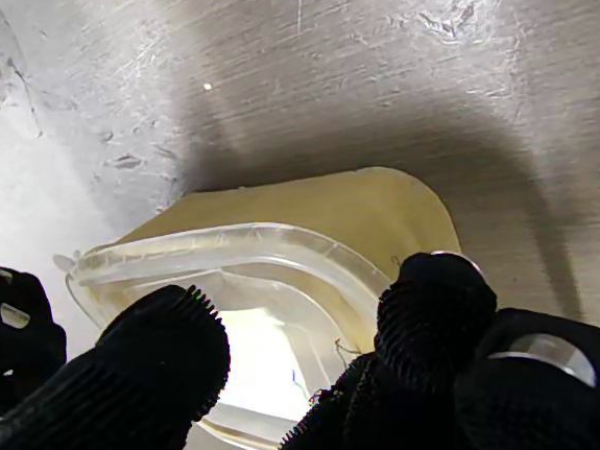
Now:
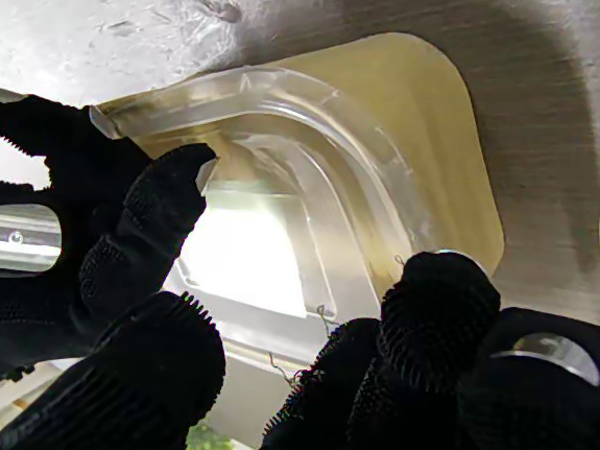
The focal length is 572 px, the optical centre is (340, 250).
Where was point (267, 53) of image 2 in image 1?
[262, 179]
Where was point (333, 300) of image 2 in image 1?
hidden
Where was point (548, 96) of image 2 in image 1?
[529, 207]
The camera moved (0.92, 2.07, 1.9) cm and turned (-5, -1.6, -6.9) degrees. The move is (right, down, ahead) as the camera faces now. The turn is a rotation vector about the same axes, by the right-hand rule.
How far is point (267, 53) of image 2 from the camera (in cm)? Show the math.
Same point in image 1: (262, 179)
Lens distortion: small
With the camera's turn undone = (262, 179) rotated by (5, 1.6, 6.9) degrees = (289, 120)
Disparity in y = 120 - 53 = 67 px
Pixels from centre = 120 - 250 = -130 px
Depth = (focal length * move down - pixels from centre * move ahead) / disparity = (572 * 2.07 - (-130) * 1.9) / 67 = (1184.04 - (-247)) / 67 = 1431.04 / 67 = 21.4 cm
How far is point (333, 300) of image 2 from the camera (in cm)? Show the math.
Same point in image 1: hidden, so can't triangulate
Depth ~ 17.1 cm
